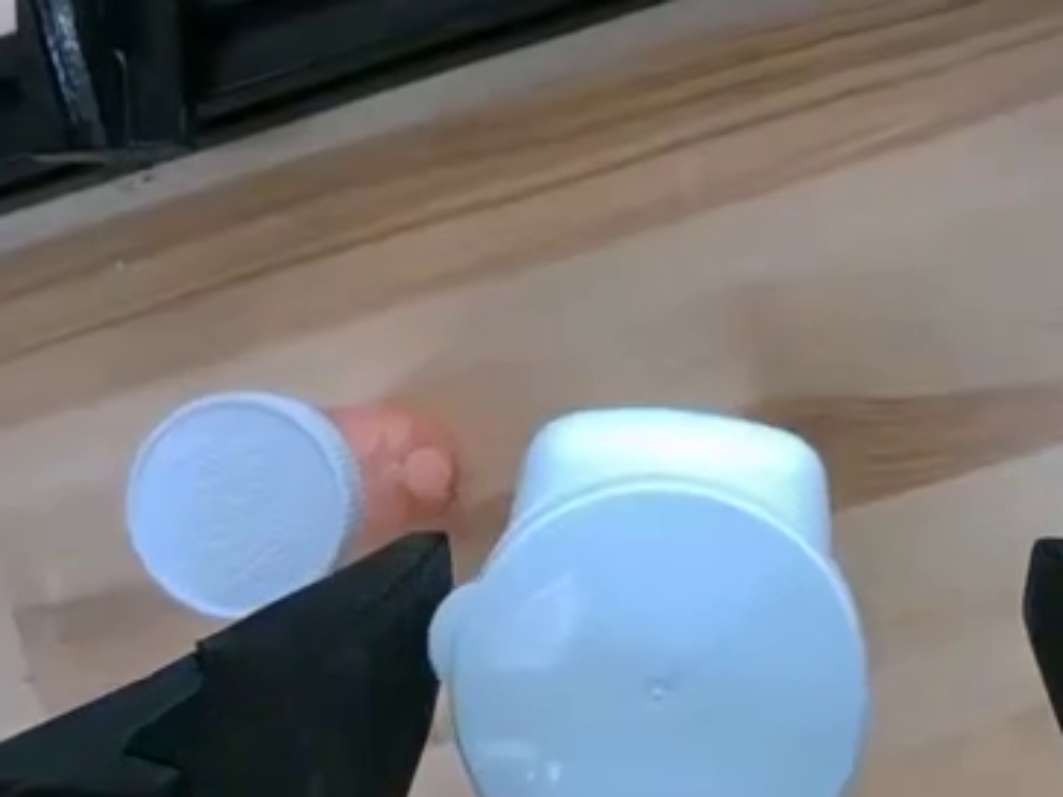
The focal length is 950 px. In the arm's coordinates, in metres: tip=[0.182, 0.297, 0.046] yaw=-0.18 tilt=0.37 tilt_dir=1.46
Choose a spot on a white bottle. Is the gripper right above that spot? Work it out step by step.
White bottle: pixel (654, 657)
Going straight down, the gripper lands at: (761, 583)
Offset right in the picture ~ -0.011 m
Offset up in the picture ~ -0.003 m
Picture right, in the arm's axes = (cos(yaw), sin(yaw)) = (cos(-0.18), sin(-0.18)) = (0.984, -0.179)
Picture up, in the arm's axes = (-sin(yaw), cos(yaw)) = (0.179, 0.984)
Move = offset right * picture right + offset up * picture up = -0.011 * (0.984, -0.179) + (-0.003) * (0.179, 0.984) = (-0.011, -0.001) m
Target = tip + move = (0.182, 0.297) + (-0.011, -0.001) = (0.171, 0.296) m
Length of the move = sqrt((-0.011)**2 + (-0.001)**2) = 0.011 m
Lined up (within 0.02 m)? 0.011 < 0.02, so yes
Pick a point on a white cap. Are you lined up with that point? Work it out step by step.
White cap: pixel (241, 496)
Going straight down, the gripper lands at: (761, 583)
Offset right in the picture ~ -0.058 m
Offset up in the picture ~ 0.010 m
Picture right, in the arm's axes = (cos(yaw), sin(yaw)) = (cos(-0.18), sin(-0.18)) = (0.984, -0.179)
Picture up, in the arm's axes = (-sin(yaw), cos(yaw)) = (0.179, 0.984)
Move = offset right * picture right + offset up * picture up = -0.058 * (0.984, -0.179) + 0.010 * (0.179, 0.984) = (-0.055, 0.020) m
Target = tip + move = (0.182, 0.297) + (-0.055, 0.020) = (0.127, 0.317) m
Length of the move = sqrt((-0.055)**2 + 0.020**2) = 0.059 m
Lined up (within 0.02 m)? 0.059 >= 0.02, so no
